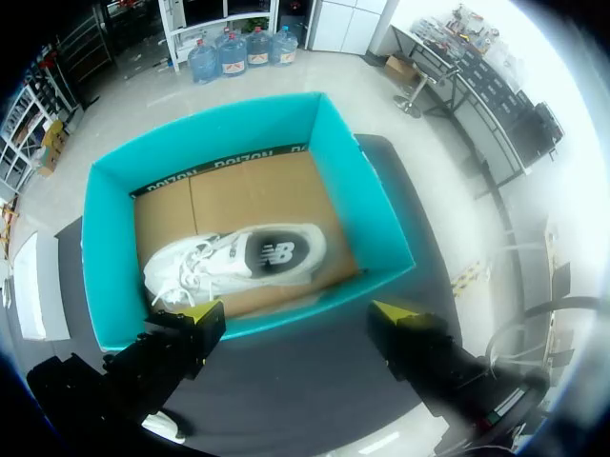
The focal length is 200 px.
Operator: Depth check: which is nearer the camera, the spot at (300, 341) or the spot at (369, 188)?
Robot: The spot at (369, 188)
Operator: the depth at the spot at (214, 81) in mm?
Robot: 1478 mm
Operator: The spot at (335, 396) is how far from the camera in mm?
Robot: 280 mm
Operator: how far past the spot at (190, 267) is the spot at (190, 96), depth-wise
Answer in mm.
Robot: 1160 mm
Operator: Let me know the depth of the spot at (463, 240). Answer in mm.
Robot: 1346 mm
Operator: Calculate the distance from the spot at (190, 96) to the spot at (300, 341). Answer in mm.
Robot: 2103 mm
